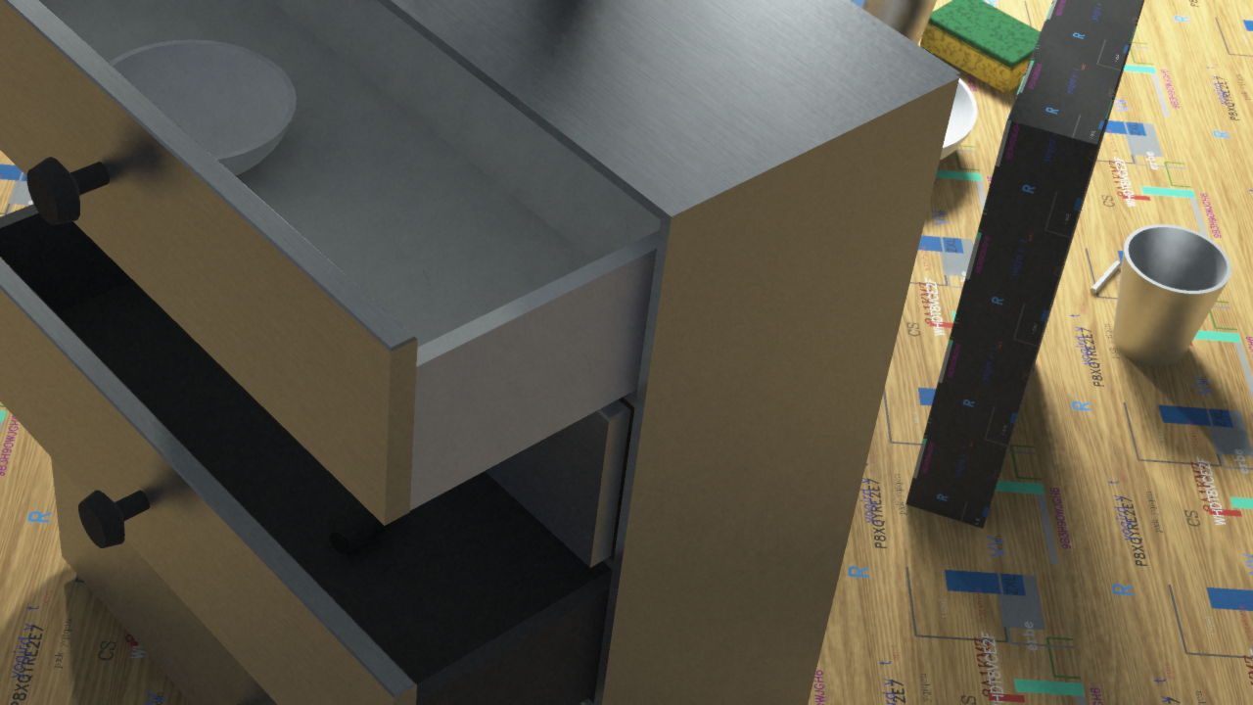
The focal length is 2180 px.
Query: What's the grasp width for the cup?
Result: 0.07m
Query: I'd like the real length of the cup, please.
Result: 0.10m
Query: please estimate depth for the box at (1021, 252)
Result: 1.27m
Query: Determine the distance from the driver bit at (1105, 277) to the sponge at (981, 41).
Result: 0.27m
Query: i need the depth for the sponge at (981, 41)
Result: 1.79m
